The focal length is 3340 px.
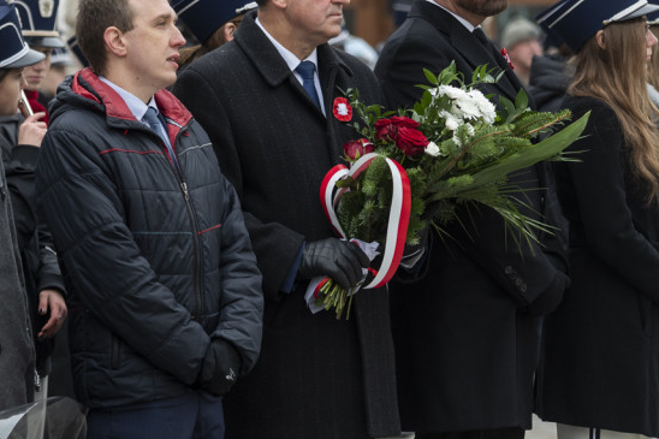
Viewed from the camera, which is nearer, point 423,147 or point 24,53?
point 423,147

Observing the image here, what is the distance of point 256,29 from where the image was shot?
10.2 meters

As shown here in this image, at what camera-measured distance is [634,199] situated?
10754 mm

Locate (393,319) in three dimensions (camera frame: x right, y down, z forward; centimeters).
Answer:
(20, 32, 1065)

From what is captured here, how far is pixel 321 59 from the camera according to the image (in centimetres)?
1039

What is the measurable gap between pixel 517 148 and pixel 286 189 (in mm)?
729

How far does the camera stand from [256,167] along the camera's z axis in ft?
32.4

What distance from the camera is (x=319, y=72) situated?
10349mm

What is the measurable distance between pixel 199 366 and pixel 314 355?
0.87 meters

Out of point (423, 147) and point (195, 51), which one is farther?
point (195, 51)

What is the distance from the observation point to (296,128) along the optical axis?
32.8 ft

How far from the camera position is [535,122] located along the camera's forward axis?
9.83 meters

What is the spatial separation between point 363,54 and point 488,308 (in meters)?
18.5

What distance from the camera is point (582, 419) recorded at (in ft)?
34.9

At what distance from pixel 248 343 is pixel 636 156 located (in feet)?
6.48

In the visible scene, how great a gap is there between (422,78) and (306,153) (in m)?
0.81

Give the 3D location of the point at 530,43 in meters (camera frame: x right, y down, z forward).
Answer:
(1.45, -1.26, 24.05)

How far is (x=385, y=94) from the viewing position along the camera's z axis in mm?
10762

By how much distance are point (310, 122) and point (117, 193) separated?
110 centimetres

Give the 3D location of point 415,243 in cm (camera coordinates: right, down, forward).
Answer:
(25, 7, 989)
